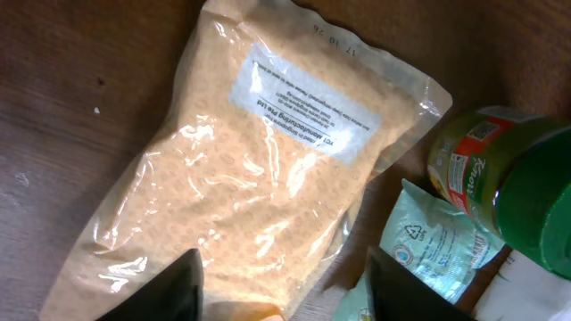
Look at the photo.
The sideways correction needed to align the end effector with the printed label near 298,105 is 0.007m right.
The approach-axis offset between the TCP and the green round lid is 0.027m.
The left-right offset of the green round lid with respect to the end effector is 0.101m right.
The printed label near 298,105 is at a depth of 0.149m.
